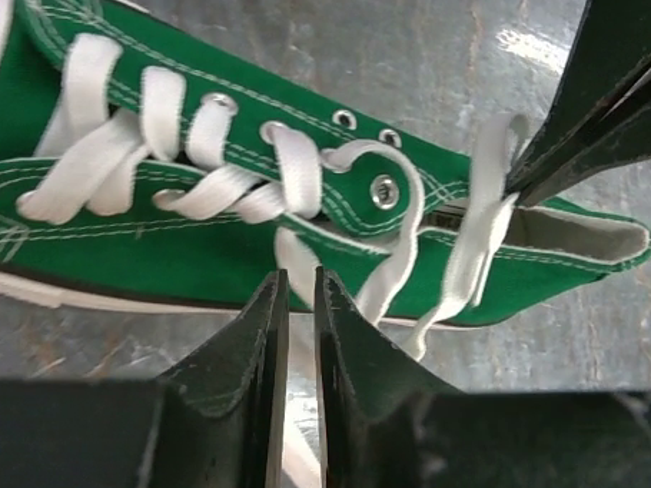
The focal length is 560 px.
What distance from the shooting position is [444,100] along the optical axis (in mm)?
244

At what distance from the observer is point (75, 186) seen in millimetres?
134

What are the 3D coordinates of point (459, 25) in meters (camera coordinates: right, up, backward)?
(0.060, 0.098, -0.247)

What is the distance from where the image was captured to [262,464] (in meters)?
0.092

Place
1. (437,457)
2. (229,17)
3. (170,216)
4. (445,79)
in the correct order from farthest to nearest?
1. (445,79)
2. (229,17)
3. (170,216)
4. (437,457)

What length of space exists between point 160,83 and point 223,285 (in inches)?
2.53

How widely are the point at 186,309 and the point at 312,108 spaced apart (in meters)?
0.074

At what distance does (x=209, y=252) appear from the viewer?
0.168m

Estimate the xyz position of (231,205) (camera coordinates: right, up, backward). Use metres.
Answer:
(-0.024, 0.010, -0.143)

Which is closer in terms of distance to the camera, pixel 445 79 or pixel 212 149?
pixel 212 149

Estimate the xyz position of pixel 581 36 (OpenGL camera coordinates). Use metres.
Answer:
(0.050, 0.041, -0.109)

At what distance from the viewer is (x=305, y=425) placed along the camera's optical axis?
0.219m

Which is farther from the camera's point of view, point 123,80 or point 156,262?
point 156,262

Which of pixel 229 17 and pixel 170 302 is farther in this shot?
pixel 229 17

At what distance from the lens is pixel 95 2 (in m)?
0.151

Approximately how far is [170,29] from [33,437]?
153 mm

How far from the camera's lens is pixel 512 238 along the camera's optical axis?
19.0 cm

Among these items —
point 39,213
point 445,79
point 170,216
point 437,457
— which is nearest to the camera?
point 437,457

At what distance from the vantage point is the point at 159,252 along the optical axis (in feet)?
0.535

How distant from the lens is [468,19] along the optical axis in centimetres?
24.9

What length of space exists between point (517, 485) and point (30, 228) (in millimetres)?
146

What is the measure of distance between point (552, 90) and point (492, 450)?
0.273 meters

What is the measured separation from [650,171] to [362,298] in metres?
0.231
